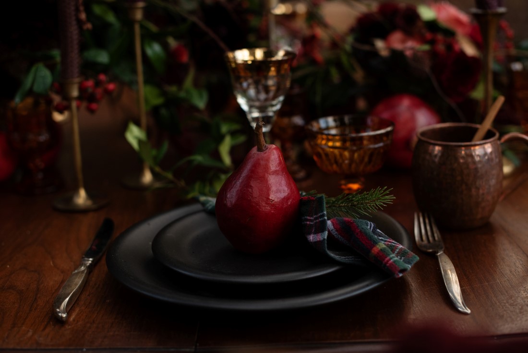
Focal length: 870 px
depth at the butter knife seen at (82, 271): 80.0 centimetres
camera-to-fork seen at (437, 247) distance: 82.6 centimetres
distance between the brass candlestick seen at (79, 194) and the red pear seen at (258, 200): 34.9 centimetres
